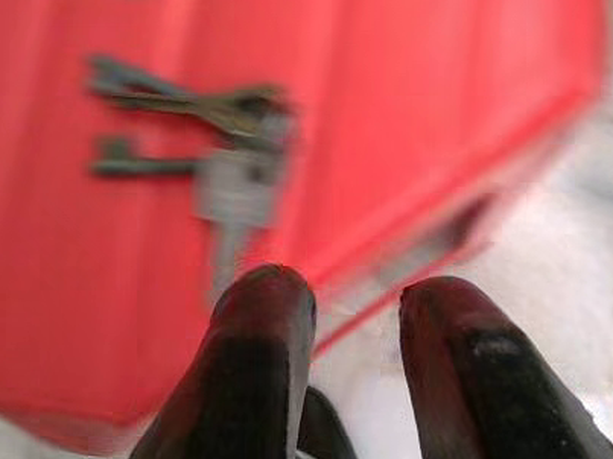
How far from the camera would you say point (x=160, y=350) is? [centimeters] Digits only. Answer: 19
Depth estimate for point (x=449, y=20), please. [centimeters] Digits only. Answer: 19
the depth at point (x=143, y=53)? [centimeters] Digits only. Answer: 20
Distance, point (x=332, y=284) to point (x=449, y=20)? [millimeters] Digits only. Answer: 91
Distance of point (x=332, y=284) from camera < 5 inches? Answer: No.
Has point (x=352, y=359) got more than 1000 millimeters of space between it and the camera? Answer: No.
